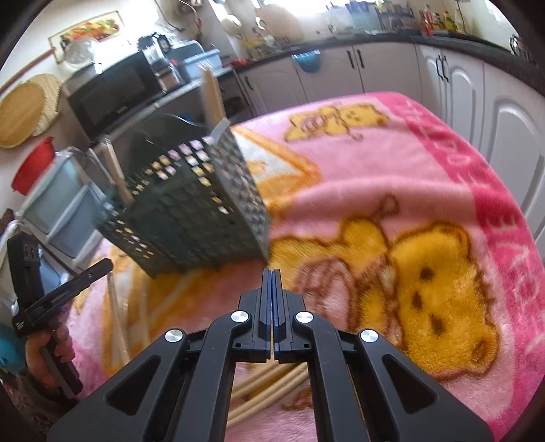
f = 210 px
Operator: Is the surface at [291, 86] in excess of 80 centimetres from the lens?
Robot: Yes
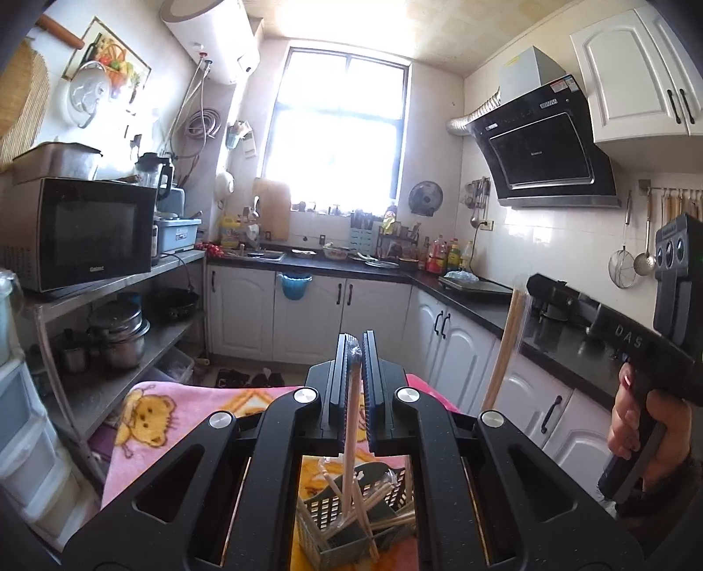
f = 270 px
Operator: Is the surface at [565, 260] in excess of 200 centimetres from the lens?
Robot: No
